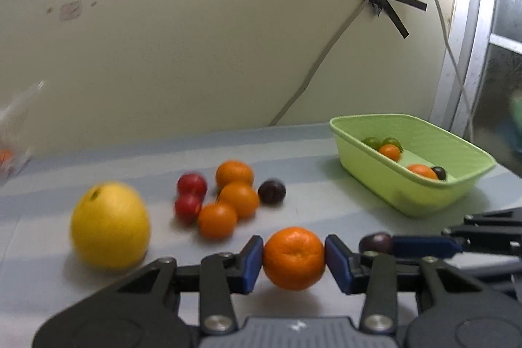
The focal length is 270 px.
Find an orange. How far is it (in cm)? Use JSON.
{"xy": [293, 256], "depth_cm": 12.8}
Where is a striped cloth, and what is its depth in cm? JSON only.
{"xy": [310, 183], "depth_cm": 31.1}
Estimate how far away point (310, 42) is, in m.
0.43
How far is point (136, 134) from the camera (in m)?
0.38
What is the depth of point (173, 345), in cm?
4.8
